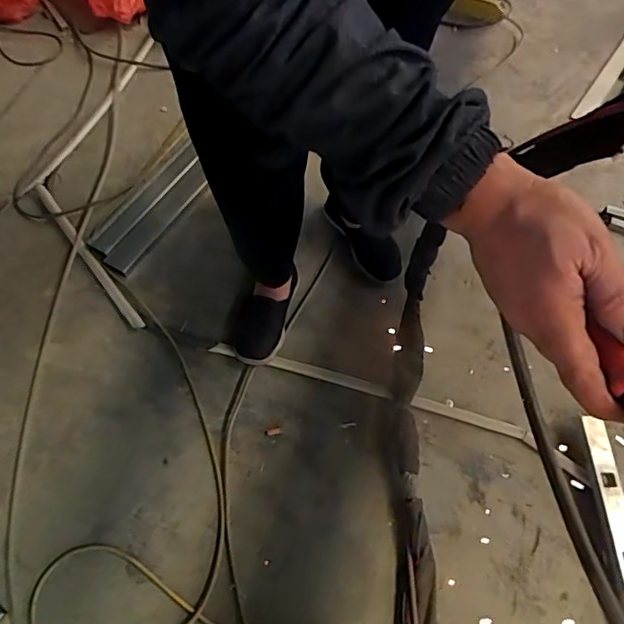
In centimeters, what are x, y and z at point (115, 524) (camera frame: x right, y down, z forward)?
(-35.1, 38.1, 92.6)

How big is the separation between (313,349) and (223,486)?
1.079 ft

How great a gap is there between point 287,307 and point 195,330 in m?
0.20

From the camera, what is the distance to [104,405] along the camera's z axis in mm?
1030

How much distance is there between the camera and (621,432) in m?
1.04

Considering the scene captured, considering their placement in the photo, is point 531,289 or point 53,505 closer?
point 531,289

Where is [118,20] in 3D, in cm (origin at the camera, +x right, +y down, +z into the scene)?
(-55.2, -82.8, 152.1)

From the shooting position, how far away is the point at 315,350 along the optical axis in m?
1.10

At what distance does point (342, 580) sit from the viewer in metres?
0.90

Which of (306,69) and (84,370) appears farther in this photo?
(84,370)

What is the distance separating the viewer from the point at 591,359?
11.98 inches

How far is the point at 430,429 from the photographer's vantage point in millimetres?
1036

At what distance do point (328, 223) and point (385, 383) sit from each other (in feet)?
1.33

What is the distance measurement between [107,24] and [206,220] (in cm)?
76.6

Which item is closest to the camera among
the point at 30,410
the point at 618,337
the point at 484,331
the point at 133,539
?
the point at 618,337

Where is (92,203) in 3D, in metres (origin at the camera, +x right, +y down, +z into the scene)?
(-0.521, -0.256, 1.251)

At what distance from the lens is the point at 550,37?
163.3 centimetres

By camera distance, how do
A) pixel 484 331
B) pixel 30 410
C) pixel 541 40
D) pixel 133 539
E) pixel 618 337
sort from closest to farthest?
pixel 618 337 → pixel 133 539 → pixel 30 410 → pixel 484 331 → pixel 541 40

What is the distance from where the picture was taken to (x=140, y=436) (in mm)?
1007

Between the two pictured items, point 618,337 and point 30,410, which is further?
point 30,410

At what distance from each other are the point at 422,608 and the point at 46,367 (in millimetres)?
848

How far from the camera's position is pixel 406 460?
0.97 m

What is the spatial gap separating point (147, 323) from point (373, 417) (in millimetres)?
513
